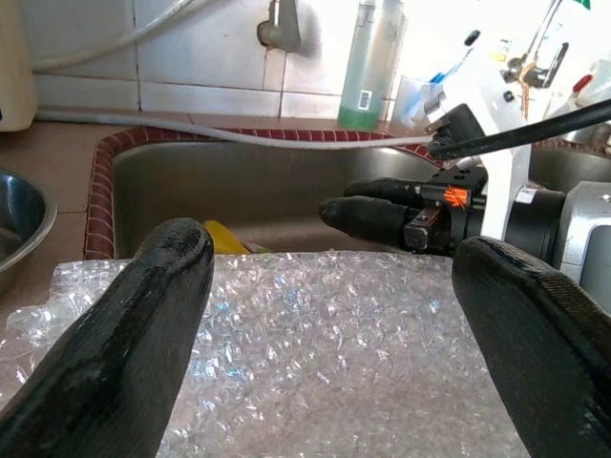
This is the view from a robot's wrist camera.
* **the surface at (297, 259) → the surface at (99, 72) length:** 16.6 inches
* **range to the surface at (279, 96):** 22.2 inches
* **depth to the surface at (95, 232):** 9.8 inches
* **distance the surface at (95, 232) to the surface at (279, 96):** 15.1 inches
